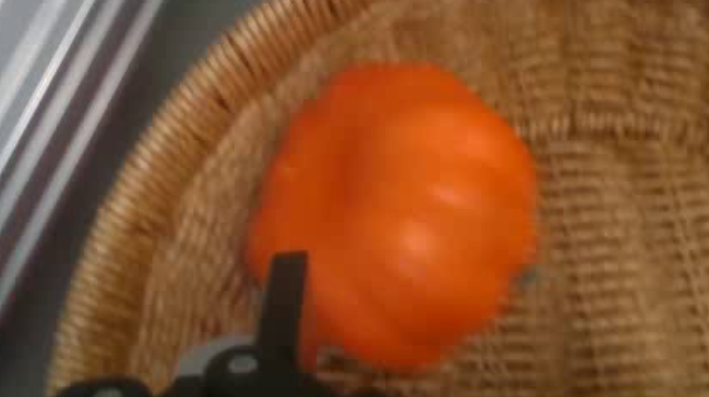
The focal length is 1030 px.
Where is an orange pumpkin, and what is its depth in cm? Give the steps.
Location: (398, 211)
Edges: (291, 120), (484, 324)
Apparent span = √((484 - 291)² + (324 - 120)²) = 281 px
Real span ≈ 8.0 cm
Depth = focal length · real span / apparent span = 1030 · 8.0 / 281 = 29.3 cm
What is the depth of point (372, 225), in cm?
27.1
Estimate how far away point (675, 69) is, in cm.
30.9
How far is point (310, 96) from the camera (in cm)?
31.3
